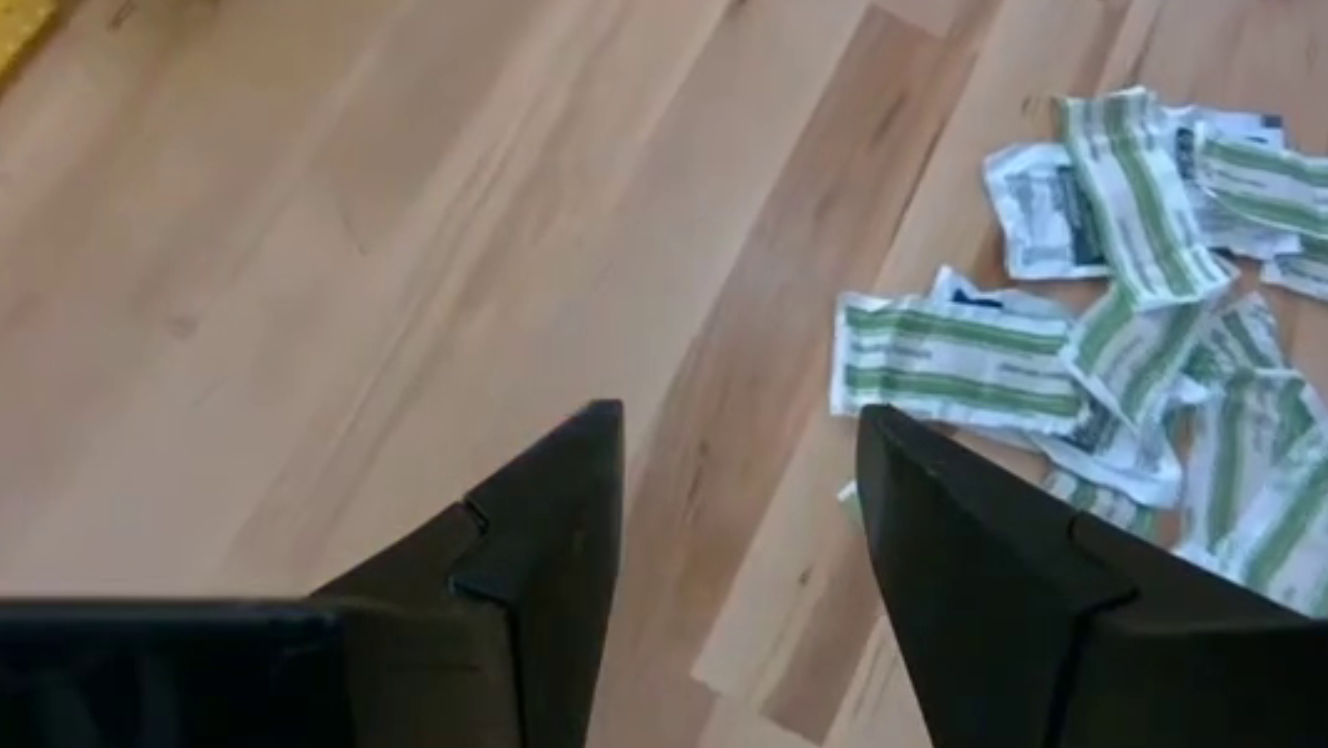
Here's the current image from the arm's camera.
**Question:** To line the long green-and-white strip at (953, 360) up vertically with the green-striped packet at (1169, 270) in the picture, must the long green-and-white strip slide to the left?
A. no B. yes
**Answer:** A. no

**Question:** Which side of the long green-and-white strip, left or right, should a spoon go if it must sit between the long green-and-white strip and the green-striped packet at (1169, 270) in the picture?
A. right B. left
**Answer:** A. right

